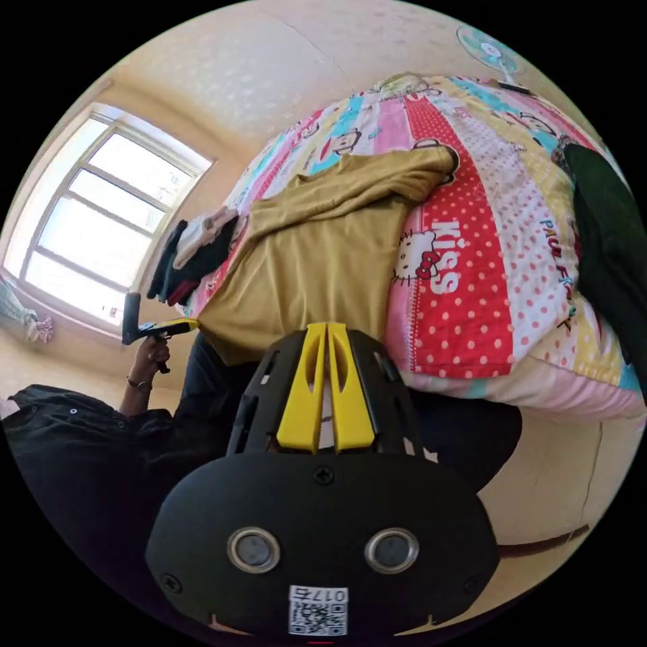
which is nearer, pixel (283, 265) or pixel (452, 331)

Pixel (452, 331).

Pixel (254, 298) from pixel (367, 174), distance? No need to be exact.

34 centimeters.

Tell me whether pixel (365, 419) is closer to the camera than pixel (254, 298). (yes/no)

Yes.

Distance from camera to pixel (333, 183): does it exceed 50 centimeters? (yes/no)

No.

